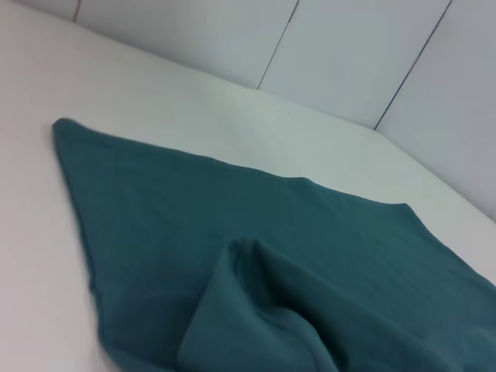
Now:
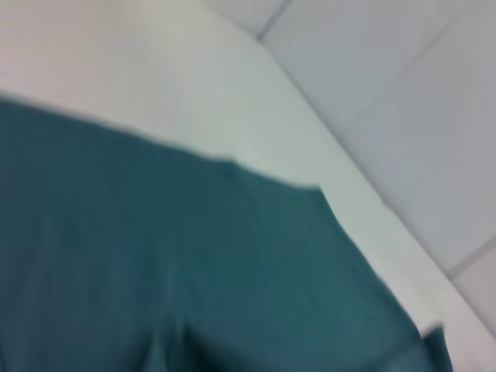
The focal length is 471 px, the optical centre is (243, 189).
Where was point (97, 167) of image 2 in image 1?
[223, 292]
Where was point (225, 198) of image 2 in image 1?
[374, 308]
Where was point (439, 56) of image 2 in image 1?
out of view
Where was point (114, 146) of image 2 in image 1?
[239, 264]
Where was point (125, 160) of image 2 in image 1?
[253, 278]
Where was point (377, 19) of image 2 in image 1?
out of view
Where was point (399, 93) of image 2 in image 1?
out of view
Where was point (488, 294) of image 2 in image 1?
out of view
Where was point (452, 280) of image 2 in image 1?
out of view
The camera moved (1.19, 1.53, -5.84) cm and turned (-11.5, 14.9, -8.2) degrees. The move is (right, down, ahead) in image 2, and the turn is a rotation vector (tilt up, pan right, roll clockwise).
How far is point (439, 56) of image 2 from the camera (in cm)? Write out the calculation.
Same point in image 1: out of view, so can't triangulate
Depth by eye ≈ 100.8 cm
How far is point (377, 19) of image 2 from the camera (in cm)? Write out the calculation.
Same point in image 1: out of view, so can't triangulate
Depth by eye ≈ 110.7 cm
